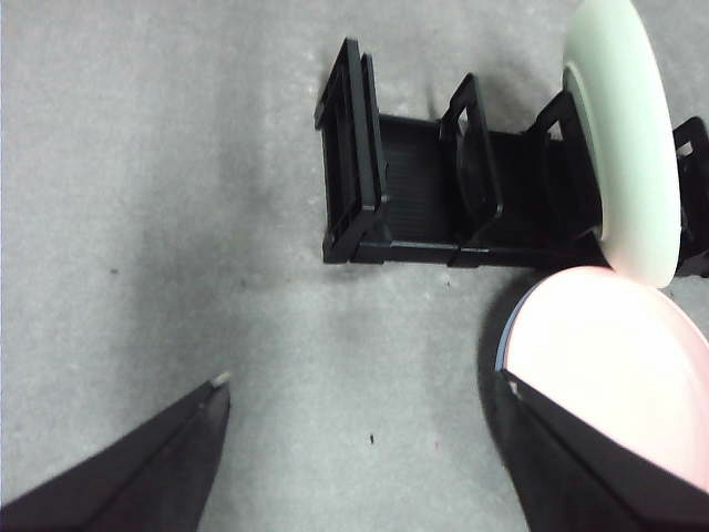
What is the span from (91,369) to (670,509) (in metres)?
0.278

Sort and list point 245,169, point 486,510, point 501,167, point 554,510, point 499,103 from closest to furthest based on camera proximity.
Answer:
1. point 554,510
2. point 486,510
3. point 245,169
4. point 501,167
5. point 499,103

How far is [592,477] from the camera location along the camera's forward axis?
0.254ft

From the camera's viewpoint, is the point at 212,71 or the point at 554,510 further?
the point at 212,71

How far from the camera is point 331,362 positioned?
1.034 feet

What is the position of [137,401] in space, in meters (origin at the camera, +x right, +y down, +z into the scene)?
(-0.122, 0.073, 0.274)

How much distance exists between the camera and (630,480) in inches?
2.96

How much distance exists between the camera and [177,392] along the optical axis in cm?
28.2

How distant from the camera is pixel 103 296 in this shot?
28.8 centimetres

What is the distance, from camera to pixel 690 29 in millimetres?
600

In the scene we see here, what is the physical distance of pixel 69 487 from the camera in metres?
0.076

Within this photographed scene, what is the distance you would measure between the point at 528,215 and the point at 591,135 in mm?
100

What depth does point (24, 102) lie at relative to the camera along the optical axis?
314 millimetres

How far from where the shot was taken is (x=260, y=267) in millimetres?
324

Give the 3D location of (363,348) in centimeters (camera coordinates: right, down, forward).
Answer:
(0.1, 5.3, 32.5)

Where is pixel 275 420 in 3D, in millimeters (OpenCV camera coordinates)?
(-51, 89, 292)

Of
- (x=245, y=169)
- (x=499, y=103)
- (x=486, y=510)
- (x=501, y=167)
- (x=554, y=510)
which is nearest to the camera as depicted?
(x=554, y=510)

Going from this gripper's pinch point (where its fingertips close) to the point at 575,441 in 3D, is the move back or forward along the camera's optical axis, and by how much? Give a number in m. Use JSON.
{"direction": "back", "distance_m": 0.037}

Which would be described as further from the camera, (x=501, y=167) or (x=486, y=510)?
(x=501, y=167)

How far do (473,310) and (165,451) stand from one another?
0.973 feet

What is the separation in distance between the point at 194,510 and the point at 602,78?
0.932 ft

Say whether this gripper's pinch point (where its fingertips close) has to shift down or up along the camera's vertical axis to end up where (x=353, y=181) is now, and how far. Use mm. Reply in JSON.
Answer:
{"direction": "up", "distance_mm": 79}

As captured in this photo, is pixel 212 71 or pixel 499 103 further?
pixel 499 103

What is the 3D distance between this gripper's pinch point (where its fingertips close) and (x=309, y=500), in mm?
191

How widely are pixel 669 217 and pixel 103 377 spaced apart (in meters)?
0.314

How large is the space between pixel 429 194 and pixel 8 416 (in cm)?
29.3

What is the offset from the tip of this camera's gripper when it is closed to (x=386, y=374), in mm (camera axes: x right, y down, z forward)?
(14, 40, 201)
